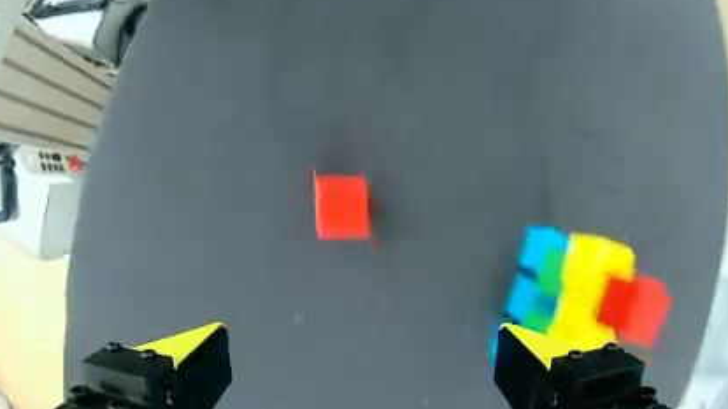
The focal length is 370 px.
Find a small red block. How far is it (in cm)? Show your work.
Location: (339, 193)
Edges: (342, 176), (342, 237)
Apparent size = 237 − 176 = 61 px
Physical size ≈ 3.4 cm
Depth = focal length × physical size / apparent size = 370 × 3.4 / 61 = 20.6 cm
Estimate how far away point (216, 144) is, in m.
0.223
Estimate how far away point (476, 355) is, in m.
0.248
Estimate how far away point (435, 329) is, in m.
0.244
